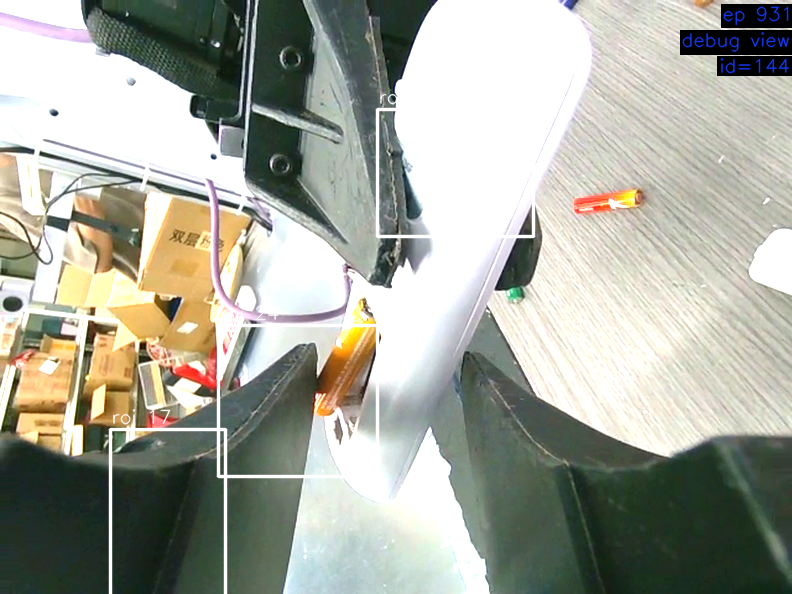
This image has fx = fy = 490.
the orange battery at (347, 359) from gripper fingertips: 1.7 centimeters.
